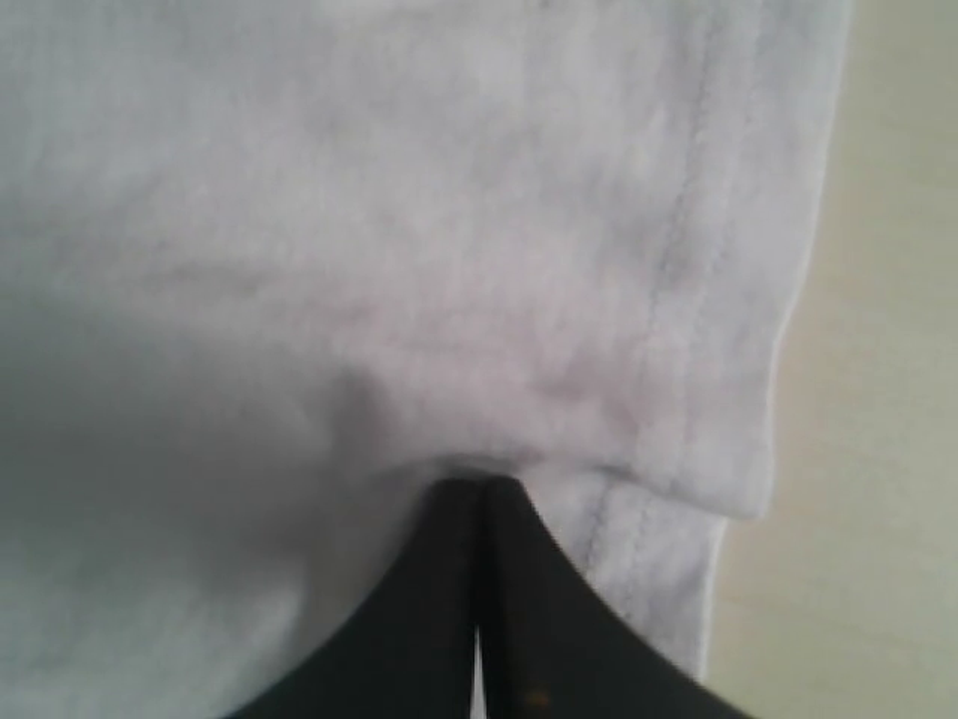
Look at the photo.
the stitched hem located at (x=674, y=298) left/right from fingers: 3.1cm to the right
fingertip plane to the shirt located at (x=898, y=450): 0.7cm
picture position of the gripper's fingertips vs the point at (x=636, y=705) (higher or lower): higher
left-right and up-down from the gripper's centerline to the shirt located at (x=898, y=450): 6.8cm to the right, 1.1cm up
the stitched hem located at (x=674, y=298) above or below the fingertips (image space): above
